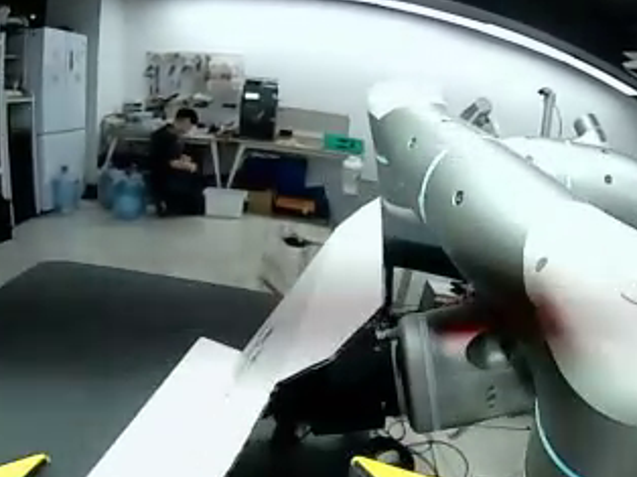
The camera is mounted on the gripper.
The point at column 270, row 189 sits 453 cm from the camera.
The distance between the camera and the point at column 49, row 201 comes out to 357 cm.
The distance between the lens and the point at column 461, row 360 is 29 cm.
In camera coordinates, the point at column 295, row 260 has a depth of 240 cm.
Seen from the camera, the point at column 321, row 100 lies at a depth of 470 cm.
